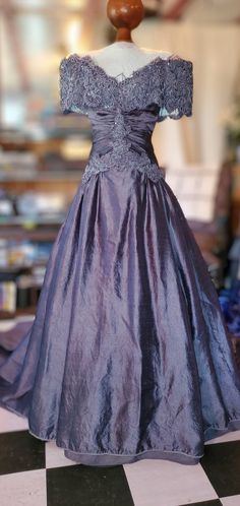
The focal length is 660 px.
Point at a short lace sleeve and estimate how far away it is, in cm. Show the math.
Location: (177, 89)
Opposite edges: (173, 118), (181, 58)
Size in the image = √((181 − 173)² + (118 − 58)²) = 61 px
Actual size ≈ 21.5 cm
Distance from the camera = focal length × actual size ÷ size in the image = 660 × 21.5 ÷ 61 = 232.6 cm
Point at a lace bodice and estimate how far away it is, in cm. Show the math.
Location: (125, 108)
Opposite edges: (64, 113), (191, 95)
Size in the image = √((191 − 64)² + (113 − 95)²) = 128 px
Actual size ≈ 45.1 cm
Distance from the camera = focal length × actual size ÷ size in the image = 660 × 45.1 ÷ 128 = 232.5 cm
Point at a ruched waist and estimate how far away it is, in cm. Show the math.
Location: (122, 143)
Opposite edges: (93, 134), (154, 151)
Size in the image = √((154 − 93)² + (151 − 134)²) = 63 px
Actual size ≈ 22.4 cm
Distance from the camera = focal length × actual size ÷ size in the image = 660 × 22.4 ÷ 63 = 234.7 cm
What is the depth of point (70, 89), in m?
2.331
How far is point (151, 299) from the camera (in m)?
2.306
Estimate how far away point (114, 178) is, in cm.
233.7
